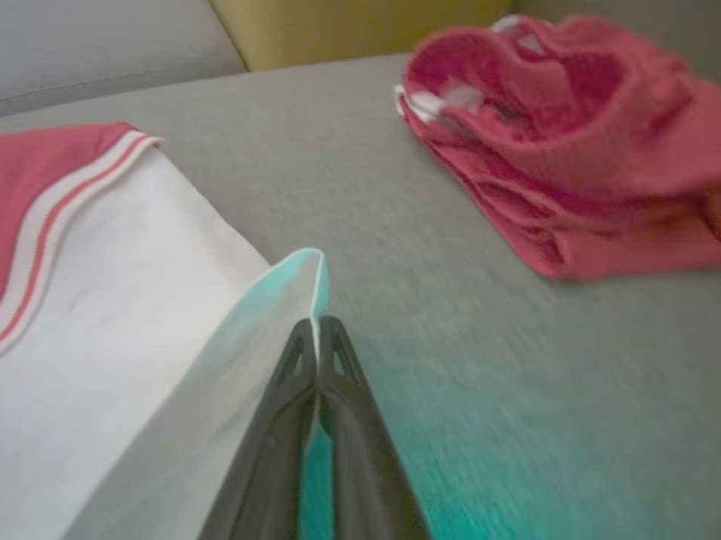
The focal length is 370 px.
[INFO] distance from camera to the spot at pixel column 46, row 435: 9 centimeters
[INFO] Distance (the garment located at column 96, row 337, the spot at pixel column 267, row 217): 8 centimeters
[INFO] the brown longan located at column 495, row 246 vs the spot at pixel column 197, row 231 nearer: no brown longan visible
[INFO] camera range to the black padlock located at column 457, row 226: no black padlock in this image
